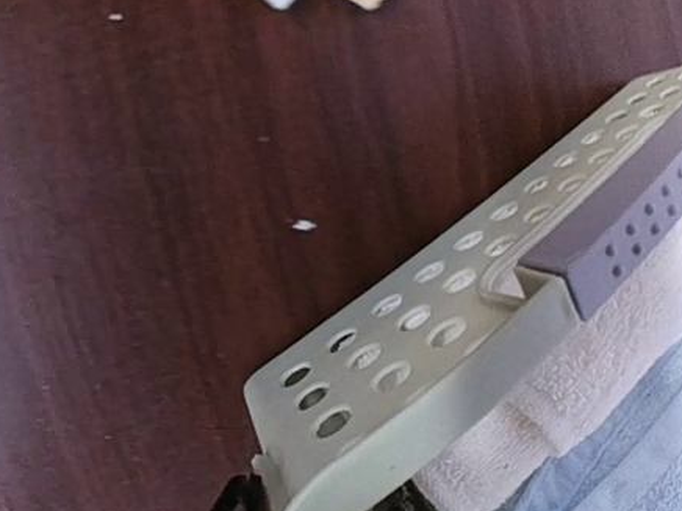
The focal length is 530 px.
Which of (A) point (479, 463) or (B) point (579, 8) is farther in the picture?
(B) point (579, 8)

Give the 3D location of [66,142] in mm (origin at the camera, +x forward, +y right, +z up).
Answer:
(125, -72, 29)

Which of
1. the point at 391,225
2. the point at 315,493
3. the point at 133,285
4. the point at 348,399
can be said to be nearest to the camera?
the point at 315,493

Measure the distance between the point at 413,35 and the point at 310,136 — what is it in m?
0.05

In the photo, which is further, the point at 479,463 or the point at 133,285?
the point at 133,285

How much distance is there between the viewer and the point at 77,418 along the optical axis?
0.14 meters

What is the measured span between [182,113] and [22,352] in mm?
81

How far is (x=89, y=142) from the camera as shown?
0.417 ft

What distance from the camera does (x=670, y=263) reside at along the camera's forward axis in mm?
131

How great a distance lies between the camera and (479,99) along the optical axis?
0.540 ft

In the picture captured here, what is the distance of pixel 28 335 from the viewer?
0.13 metres

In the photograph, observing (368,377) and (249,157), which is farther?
(249,157)

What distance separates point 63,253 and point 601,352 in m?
0.14

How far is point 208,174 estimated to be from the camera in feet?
0.46

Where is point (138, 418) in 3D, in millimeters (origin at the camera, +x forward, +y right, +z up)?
(141, -58, -48)

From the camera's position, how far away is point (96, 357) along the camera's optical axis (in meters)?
0.14

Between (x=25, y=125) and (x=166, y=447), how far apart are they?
0.10 metres

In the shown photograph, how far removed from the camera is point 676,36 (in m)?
0.20

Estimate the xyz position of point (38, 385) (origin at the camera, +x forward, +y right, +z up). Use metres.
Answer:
(0.130, -0.084, -0.038)

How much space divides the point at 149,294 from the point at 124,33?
72mm

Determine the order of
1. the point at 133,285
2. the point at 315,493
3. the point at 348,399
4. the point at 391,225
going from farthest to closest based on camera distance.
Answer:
the point at 391,225
the point at 133,285
the point at 348,399
the point at 315,493

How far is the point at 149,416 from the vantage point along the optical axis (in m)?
0.14

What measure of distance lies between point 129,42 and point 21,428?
0.376 feet
